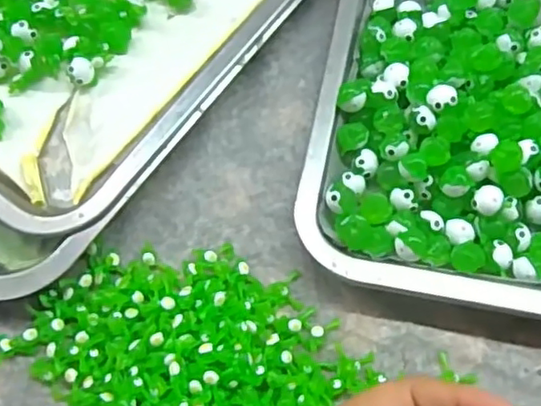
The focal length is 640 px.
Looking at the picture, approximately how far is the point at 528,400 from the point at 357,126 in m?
0.15

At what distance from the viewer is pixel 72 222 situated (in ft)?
1.05

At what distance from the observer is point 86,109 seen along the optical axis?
0.36m

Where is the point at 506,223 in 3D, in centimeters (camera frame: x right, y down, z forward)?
(11.8, 1.0, 31.5)

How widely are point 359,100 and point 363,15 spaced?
67 millimetres

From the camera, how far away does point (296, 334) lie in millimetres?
309

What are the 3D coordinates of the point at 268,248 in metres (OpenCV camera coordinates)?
(-0.001, 0.023, 0.332)

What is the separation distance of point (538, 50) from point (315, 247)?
0.545 feet

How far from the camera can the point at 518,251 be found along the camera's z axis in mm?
312

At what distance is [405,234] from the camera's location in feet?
1.01

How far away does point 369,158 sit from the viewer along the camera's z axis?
0.33 meters

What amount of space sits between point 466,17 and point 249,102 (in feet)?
0.44

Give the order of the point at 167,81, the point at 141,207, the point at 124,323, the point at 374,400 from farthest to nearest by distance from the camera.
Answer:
1. the point at 167,81
2. the point at 141,207
3. the point at 124,323
4. the point at 374,400

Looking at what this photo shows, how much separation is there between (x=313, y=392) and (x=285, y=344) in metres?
0.03

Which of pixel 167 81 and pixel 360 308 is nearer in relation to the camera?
pixel 360 308

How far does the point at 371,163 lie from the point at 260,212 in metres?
0.06

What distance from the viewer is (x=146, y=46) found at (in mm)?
381

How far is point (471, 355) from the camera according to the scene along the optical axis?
30.5cm

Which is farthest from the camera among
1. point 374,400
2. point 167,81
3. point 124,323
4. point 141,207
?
point 167,81

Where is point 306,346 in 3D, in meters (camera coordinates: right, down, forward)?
(0.018, 0.068, 0.308)

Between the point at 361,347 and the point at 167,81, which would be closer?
the point at 361,347

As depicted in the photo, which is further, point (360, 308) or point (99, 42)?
point (99, 42)

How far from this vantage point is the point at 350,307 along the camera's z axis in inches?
12.49
